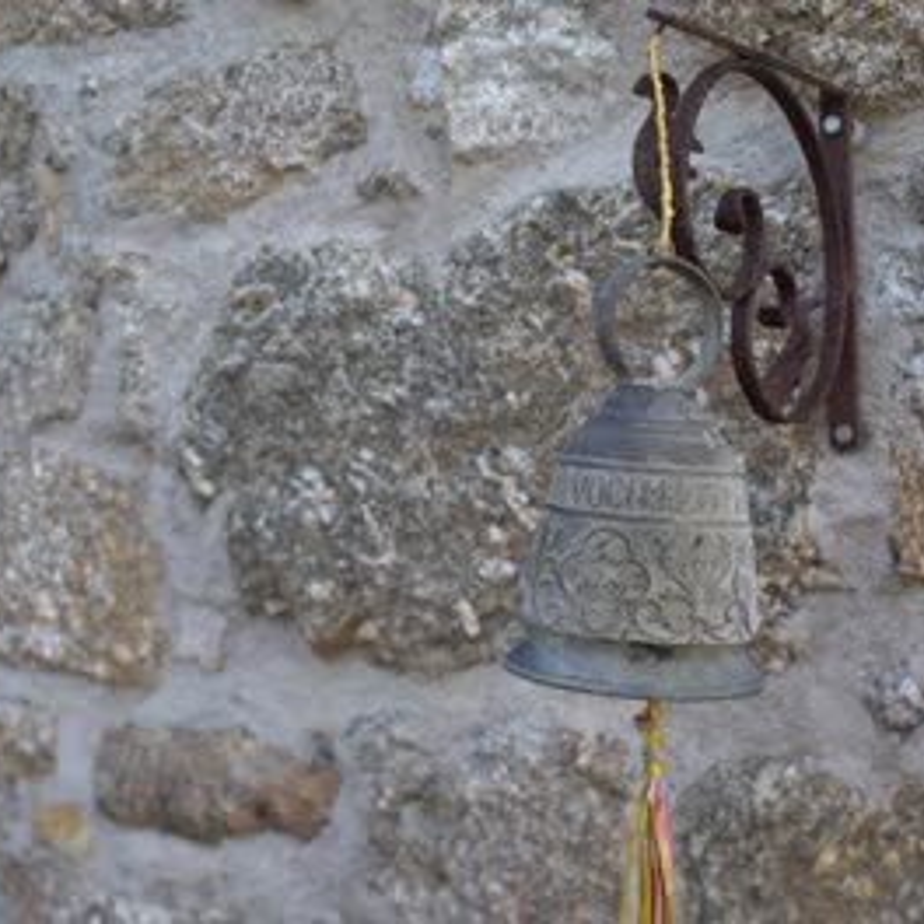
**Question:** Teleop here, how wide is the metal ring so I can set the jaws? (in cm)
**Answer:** 6 centimetres

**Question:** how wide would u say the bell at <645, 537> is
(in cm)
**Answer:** 9 centimetres

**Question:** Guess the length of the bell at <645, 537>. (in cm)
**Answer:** 19 centimetres

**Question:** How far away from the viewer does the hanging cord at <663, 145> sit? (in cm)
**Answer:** 112 centimetres

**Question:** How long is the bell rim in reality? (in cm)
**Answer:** 11 centimetres

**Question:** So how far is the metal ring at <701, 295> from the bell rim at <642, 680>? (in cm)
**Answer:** 16 centimetres

